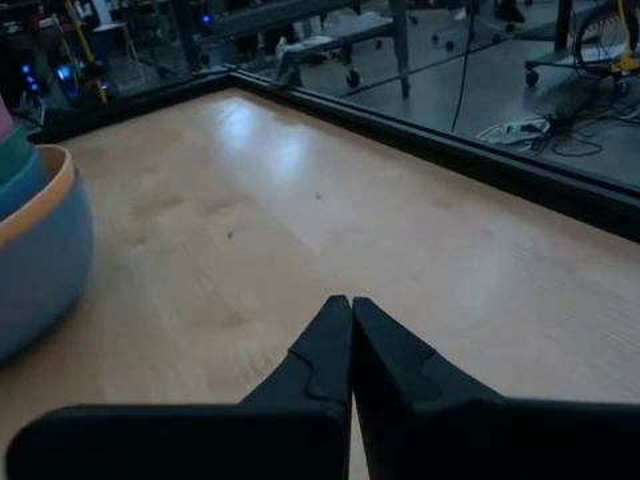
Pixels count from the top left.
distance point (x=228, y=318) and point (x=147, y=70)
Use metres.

Close to 4.296 metres.

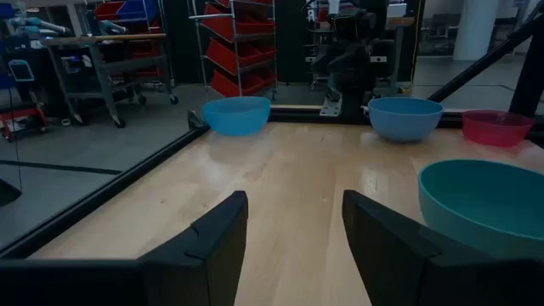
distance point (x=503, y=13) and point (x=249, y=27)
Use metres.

Close to 4.289 metres.

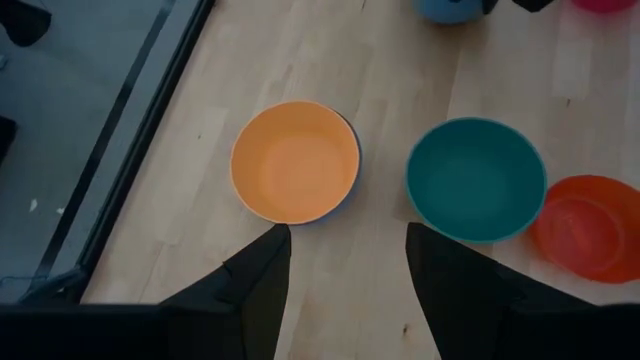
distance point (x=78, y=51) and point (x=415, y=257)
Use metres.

Close to 2.381 metres.

